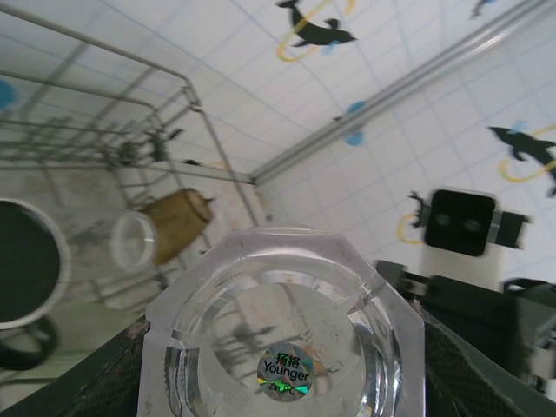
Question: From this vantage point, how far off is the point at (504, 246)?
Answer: 222 mm

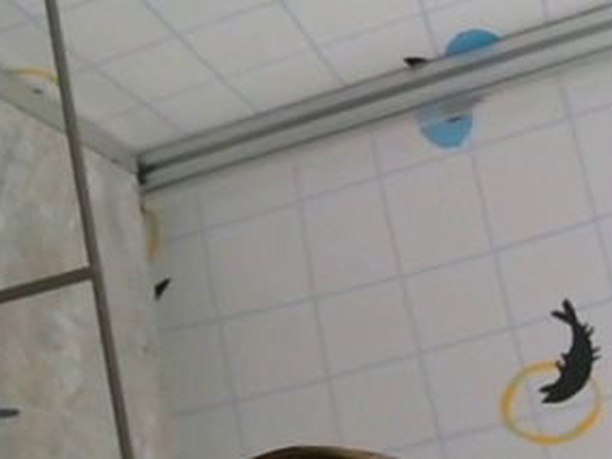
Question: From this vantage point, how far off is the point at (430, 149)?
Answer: 744 mm

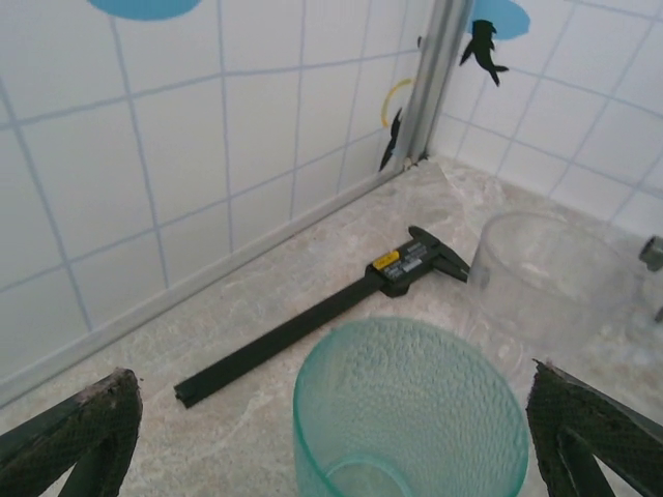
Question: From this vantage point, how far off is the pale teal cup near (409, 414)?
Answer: 188 mm

